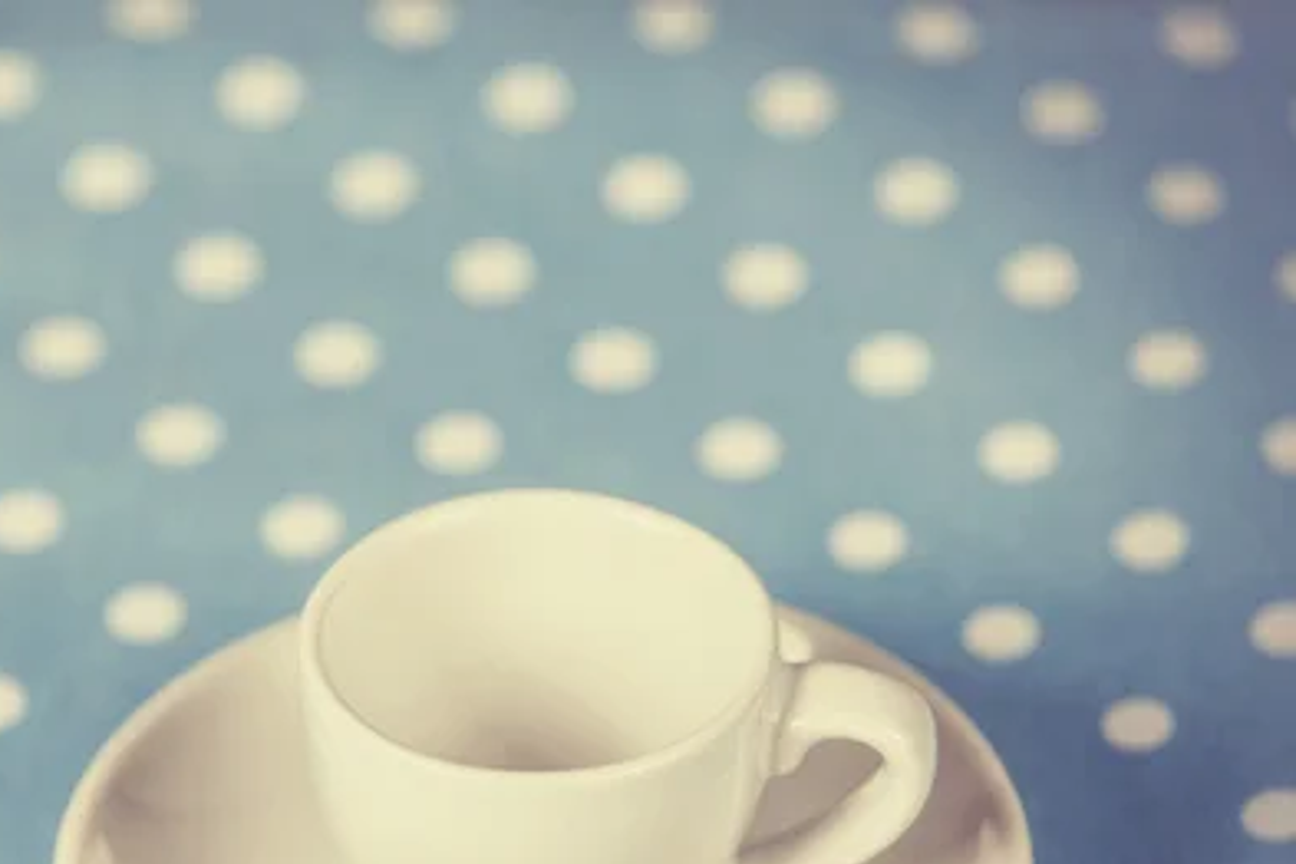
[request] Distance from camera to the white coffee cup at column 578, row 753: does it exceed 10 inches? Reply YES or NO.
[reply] YES
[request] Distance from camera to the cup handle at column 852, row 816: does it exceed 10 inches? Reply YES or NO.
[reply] YES
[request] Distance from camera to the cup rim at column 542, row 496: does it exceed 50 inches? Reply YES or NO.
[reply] NO
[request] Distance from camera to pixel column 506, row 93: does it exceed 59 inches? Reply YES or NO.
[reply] NO
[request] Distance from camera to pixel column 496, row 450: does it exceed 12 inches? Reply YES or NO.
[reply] YES
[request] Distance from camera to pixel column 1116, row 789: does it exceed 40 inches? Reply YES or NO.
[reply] NO
